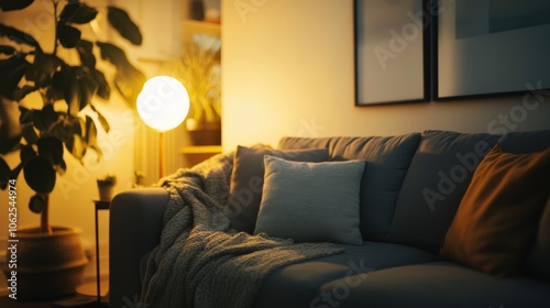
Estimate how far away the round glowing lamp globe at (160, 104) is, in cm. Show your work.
Endpoints: (163, 75), (163, 132)
Real span ≈ 32.1 cm
Apparent span = 132 - 75 = 57 px
Focal length ≈ 600 px
Depth = focal length * real span / apparent span = 600 * 32.1 / 57 = 337.9 cm
